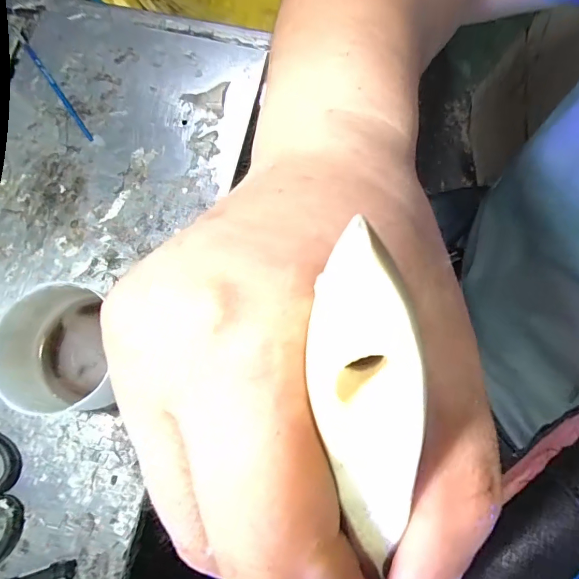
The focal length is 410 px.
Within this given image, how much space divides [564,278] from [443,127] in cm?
99.2

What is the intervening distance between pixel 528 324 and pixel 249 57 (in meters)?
0.347

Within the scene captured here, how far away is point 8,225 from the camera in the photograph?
36.8cm

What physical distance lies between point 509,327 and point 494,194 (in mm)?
108

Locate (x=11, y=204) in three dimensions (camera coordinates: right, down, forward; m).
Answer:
(-0.251, -0.077, 0.372)

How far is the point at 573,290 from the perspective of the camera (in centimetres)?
26.8

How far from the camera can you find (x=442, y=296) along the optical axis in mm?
89

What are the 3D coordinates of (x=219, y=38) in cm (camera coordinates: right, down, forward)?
(-7.1, -25.2, 41.3)

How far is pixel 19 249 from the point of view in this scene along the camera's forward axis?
36.3 cm

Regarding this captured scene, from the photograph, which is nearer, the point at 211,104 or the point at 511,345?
the point at 511,345

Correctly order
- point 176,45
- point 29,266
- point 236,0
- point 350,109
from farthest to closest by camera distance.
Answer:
point 236,0 > point 176,45 > point 29,266 > point 350,109

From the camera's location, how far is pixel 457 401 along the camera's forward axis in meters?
0.083

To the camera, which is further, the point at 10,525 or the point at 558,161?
the point at 10,525

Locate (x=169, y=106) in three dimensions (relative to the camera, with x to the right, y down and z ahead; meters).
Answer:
(-0.114, -0.173, 0.390)

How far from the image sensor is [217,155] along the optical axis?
379 millimetres

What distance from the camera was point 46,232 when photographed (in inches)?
14.36

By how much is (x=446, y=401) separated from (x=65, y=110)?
43.7cm

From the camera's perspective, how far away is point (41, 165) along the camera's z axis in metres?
0.380

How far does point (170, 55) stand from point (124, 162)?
0.392 feet

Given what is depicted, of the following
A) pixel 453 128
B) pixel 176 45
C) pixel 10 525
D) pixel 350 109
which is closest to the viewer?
pixel 350 109

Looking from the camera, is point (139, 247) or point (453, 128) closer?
point (139, 247)

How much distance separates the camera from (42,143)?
38.4 centimetres

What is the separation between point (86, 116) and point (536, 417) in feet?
1.534
